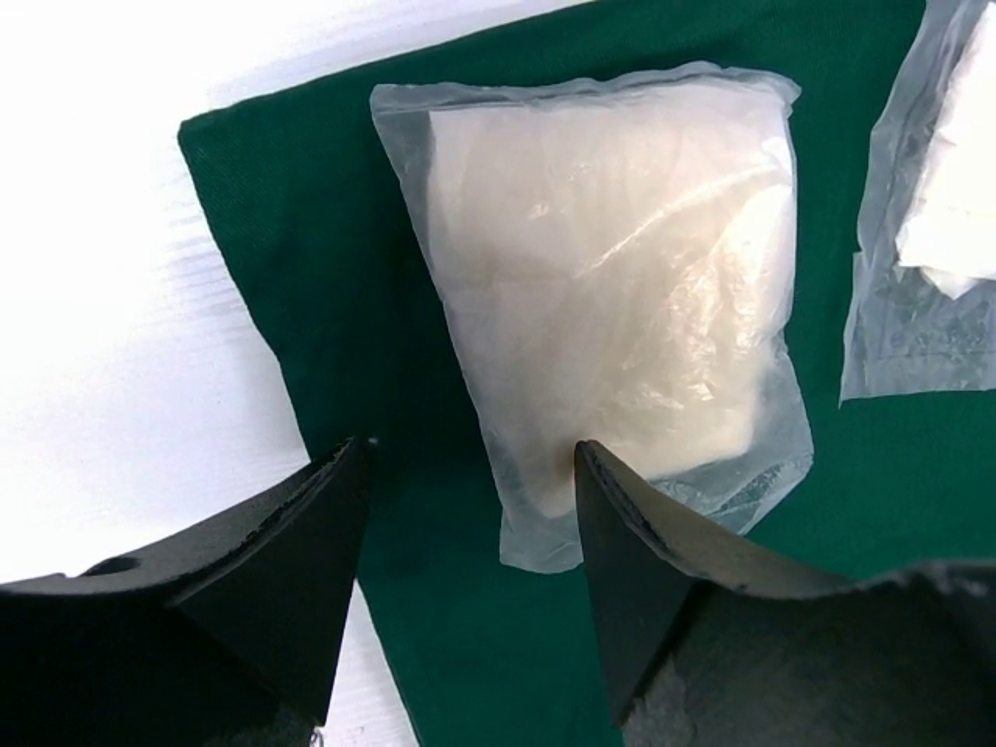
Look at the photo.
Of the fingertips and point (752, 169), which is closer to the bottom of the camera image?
the fingertips
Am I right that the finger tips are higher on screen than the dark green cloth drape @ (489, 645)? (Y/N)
Y
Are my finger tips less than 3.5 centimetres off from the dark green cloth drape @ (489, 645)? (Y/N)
N
